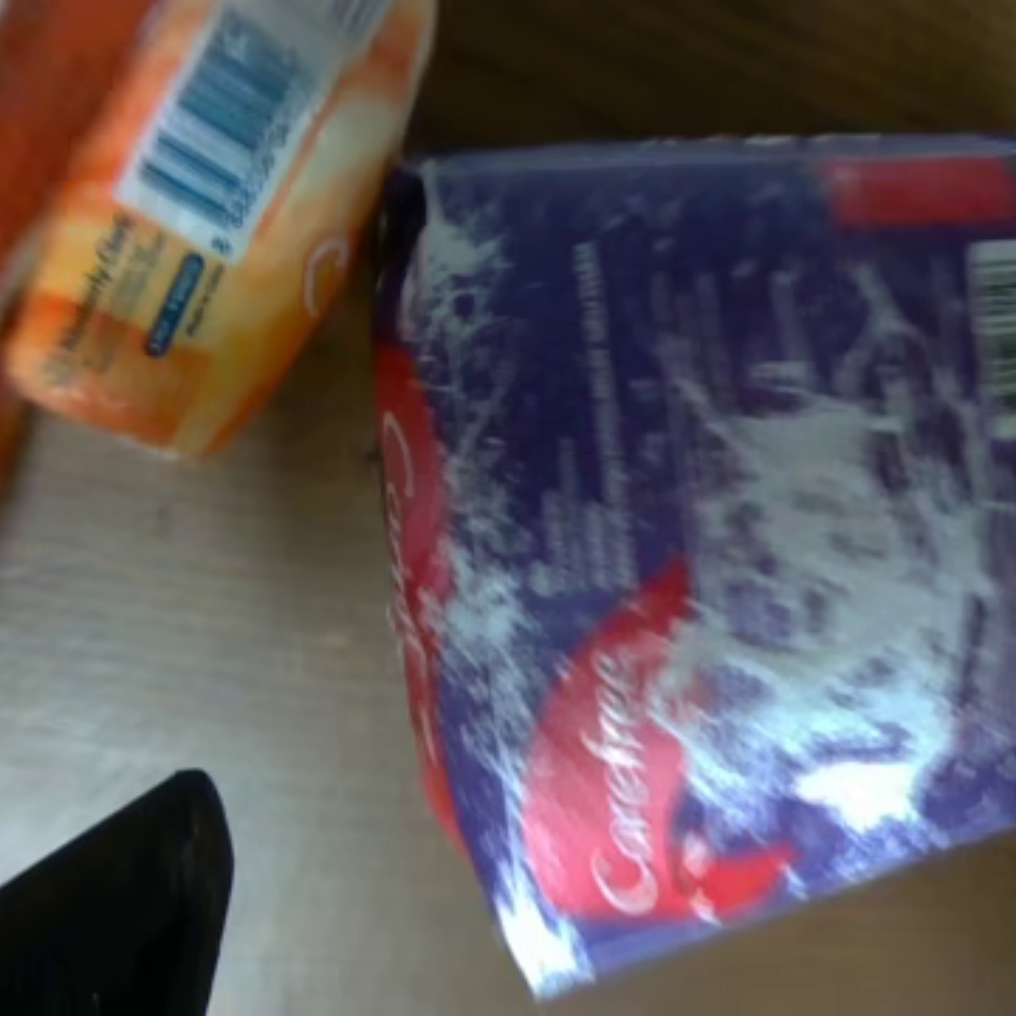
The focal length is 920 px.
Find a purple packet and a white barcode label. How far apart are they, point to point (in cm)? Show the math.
Purple packet: at (743, 484), depth: about 13.1 cm
White barcode label: at (1014, 266), depth: about 14.7 cm
Gap in the image plane: about 5.9 cm
Depth gap = 14.7 - 13.1 = 1.6 cm
Distance = sqrt(gap in the image plane^2 + depth gap^2) = sqrt(5.9^2 + 1.6^2) = 6.1 cm
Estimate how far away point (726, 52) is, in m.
0.191
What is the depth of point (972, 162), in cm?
14.7
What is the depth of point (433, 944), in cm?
18.6
